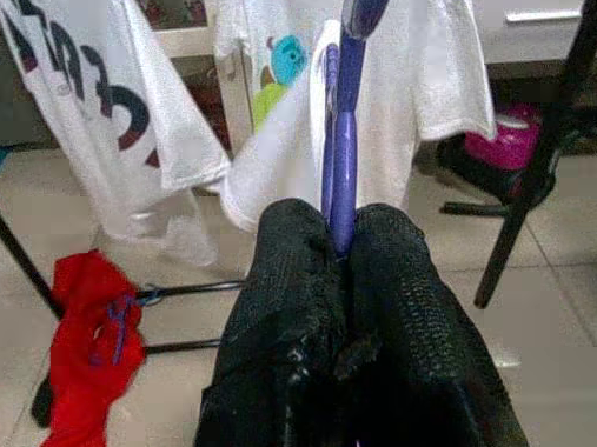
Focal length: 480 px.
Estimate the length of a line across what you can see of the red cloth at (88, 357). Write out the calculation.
Real size ≈ 15.9 cm
Opposite edges: (50, 353), (140, 364)
Size in the image = √((140 − 50)² + (364 − 353)²) = 91 px
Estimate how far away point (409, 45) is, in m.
0.51
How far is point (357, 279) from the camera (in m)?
0.08
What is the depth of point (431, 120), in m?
0.53
